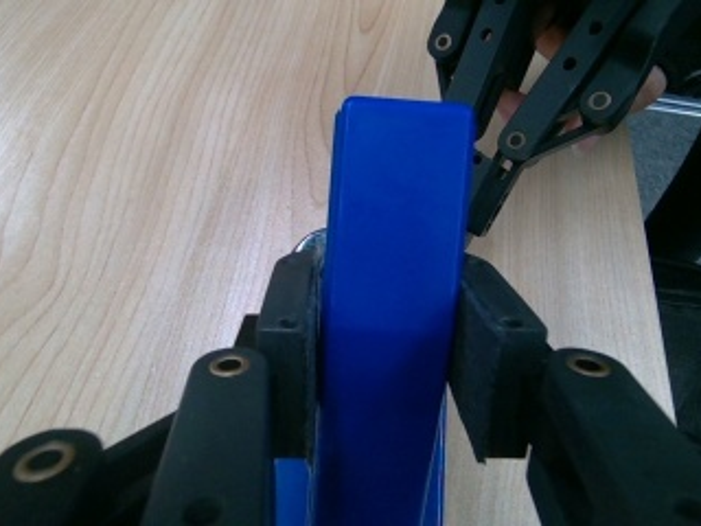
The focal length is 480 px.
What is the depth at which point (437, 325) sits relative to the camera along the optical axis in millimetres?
75

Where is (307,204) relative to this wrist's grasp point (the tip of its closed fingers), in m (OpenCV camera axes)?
(-0.022, -0.032, 0.083)

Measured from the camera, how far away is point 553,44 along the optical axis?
158 millimetres

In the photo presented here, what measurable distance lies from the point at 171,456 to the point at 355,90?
21.1 centimetres

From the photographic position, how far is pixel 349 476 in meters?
0.076

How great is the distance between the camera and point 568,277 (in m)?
0.187

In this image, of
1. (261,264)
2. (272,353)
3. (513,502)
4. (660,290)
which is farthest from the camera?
(660,290)

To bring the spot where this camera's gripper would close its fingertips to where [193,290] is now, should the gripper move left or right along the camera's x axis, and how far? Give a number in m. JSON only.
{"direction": "left", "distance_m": 0.063}

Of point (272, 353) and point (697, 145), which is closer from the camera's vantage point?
point (272, 353)

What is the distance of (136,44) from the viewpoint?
24.0 centimetres

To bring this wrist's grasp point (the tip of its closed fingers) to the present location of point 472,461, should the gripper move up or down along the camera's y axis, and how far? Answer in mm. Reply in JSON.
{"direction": "down", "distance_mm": 56}

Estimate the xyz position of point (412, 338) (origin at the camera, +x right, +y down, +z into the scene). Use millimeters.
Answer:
(10, 12, 75)

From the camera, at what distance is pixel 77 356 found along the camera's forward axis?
0.527 feet

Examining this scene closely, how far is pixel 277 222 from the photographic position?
0.192 m

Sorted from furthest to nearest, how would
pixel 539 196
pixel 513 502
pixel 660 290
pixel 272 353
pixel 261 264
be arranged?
1. pixel 660 290
2. pixel 539 196
3. pixel 261 264
4. pixel 513 502
5. pixel 272 353

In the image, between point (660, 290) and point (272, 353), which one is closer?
point (272, 353)

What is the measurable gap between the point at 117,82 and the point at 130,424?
0.165m

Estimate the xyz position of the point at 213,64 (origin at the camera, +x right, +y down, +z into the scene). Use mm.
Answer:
(-69, -100, 235)

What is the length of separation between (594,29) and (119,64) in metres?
0.212

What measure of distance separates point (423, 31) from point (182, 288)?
0.609ft

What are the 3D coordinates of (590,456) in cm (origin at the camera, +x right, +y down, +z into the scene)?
(2.5, 2.1, 5.2)

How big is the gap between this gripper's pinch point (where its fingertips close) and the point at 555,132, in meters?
0.075

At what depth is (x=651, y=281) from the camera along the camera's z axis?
0.618 ft

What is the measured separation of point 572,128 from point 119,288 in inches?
6.38

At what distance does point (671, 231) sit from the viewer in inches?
15.31

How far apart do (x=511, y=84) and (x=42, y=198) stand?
0.188 meters

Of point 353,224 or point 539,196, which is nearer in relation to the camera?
point 353,224
